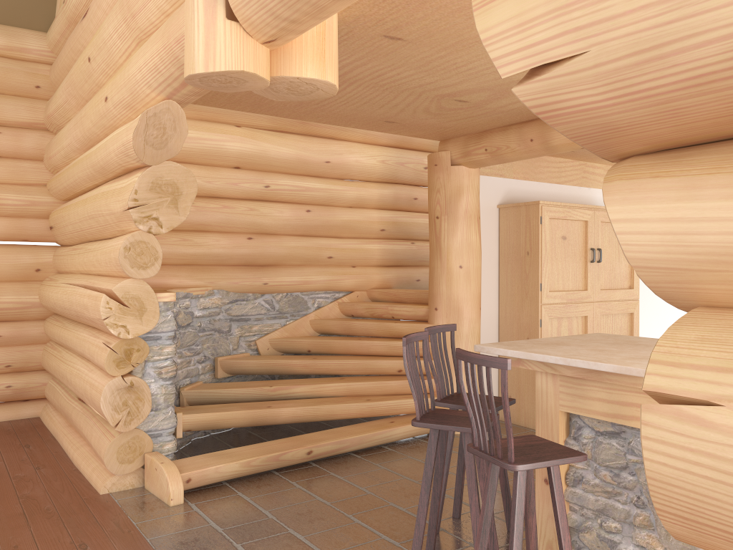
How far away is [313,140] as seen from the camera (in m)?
7.16

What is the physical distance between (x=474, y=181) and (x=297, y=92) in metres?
3.54

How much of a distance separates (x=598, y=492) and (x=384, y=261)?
476cm

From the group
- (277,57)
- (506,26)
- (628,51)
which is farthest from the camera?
(277,57)

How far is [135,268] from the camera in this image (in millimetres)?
4768

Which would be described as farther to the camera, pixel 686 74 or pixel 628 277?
pixel 628 277

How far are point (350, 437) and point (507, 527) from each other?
1873 millimetres

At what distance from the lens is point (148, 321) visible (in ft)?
16.1

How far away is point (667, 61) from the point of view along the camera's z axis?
1.11 m

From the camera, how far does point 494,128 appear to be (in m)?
6.07

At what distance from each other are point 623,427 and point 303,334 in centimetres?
450

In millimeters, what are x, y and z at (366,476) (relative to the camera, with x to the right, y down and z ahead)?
(3, 1646, 5186)

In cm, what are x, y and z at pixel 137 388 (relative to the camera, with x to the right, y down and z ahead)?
(-176, 87, 486)

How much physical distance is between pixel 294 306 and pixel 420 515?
3881 millimetres

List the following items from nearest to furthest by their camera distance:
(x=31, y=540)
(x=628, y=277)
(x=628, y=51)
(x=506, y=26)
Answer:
(x=628, y=51) < (x=506, y=26) < (x=31, y=540) < (x=628, y=277)

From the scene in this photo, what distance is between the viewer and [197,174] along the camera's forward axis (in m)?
6.37

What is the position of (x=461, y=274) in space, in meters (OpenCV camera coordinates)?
(0.98, 0.00, 6.57)

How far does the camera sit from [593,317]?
23.4 feet

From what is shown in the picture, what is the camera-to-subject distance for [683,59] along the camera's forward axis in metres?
1.09

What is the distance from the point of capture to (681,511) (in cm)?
112

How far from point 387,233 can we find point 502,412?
8.15 ft

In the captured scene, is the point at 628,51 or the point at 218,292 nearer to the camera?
the point at 628,51

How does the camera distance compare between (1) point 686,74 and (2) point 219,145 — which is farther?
(2) point 219,145
